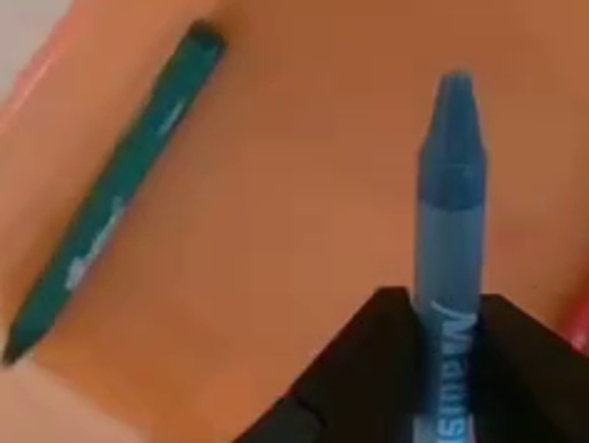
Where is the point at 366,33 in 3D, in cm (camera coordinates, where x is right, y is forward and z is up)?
(1.4, 15.1, 3.6)

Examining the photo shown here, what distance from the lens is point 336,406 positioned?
7.1 centimetres

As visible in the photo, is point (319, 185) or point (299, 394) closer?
point (299, 394)

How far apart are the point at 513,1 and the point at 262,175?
2.36 inches

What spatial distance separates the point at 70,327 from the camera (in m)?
0.184

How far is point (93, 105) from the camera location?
5.77 inches

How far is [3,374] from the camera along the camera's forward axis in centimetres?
18.5

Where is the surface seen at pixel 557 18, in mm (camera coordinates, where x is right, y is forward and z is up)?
(50, 146, 38)

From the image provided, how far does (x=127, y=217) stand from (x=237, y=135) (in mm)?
30

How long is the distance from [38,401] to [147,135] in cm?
7.2

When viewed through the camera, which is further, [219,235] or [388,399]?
[219,235]

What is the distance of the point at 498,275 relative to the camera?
0.556ft

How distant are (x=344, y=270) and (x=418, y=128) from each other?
3.5 cm

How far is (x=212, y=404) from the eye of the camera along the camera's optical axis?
0.624 feet

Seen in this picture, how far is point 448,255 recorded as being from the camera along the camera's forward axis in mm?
91

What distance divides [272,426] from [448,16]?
0.102 metres

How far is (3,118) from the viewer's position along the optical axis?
9.4 centimetres

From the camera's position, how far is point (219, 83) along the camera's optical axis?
158 millimetres

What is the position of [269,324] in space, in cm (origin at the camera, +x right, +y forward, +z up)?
(-0.5, 18.0, -2.2)

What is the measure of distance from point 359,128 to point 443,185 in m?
0.072
